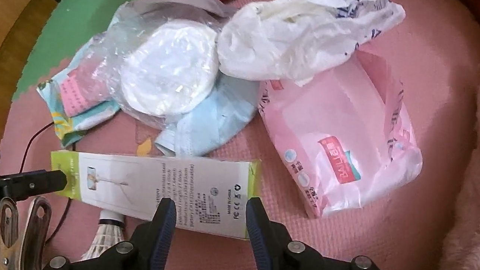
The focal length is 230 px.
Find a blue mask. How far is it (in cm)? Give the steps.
Pixel: (212, 122)
Edge pixels: (197, 104), (231, 139)
Apparent size = sqrt((231 - 197)**2 + (139 - 104)**2) = 49 px
Actual size ~ 4.3 cm
Distance from the camera = focal length * actual size / apparent size = 230 * 4.3 / 49 = 20.2 cm
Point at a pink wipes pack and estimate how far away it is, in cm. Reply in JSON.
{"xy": [342, 141], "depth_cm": 11.9}
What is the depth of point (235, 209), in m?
0.140
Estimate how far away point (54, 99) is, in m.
0.259
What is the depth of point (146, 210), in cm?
16.7
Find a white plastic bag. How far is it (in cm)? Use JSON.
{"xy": [305, 33], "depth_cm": 10.2}
